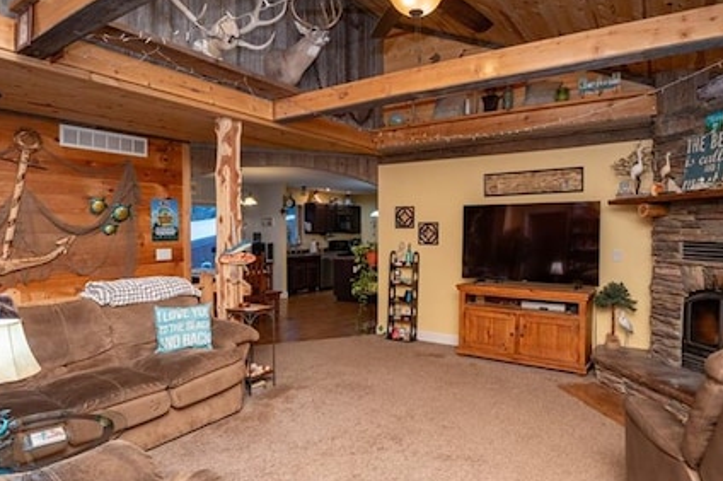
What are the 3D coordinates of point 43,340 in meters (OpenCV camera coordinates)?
(-2.10, 0.67, 3.20)

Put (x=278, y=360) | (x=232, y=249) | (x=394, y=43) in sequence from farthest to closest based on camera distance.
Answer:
(x=394, y=43)
(x=278, y=360)
(x=232, y=249)

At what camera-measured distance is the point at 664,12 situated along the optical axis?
122 inches

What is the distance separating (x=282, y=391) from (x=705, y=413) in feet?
10.7

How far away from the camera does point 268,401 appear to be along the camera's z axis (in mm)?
3823

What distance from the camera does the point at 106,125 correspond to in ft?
15.1

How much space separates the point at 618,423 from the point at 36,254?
498 centimetres

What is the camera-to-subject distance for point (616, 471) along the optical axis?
2563 millimetres

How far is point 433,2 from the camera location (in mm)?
2593

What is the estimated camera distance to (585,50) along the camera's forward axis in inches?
107

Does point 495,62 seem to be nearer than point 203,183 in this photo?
Yes

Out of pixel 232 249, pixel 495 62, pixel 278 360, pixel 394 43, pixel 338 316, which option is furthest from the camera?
pixel 338 316

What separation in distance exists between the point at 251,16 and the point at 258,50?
279 millimetres

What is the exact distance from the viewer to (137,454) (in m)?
1.76

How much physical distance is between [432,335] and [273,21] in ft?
13.2

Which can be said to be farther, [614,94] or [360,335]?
[360,335]

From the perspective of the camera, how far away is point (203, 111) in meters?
3.99

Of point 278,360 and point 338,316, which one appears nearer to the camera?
point 278,360

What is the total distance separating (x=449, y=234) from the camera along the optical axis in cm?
572

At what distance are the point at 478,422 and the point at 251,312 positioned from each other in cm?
211

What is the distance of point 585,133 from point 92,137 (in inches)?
196

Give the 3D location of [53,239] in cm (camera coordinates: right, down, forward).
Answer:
(-274, 0, 430)

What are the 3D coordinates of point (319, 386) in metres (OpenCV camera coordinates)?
(-0.36, 1.34, 4.17)
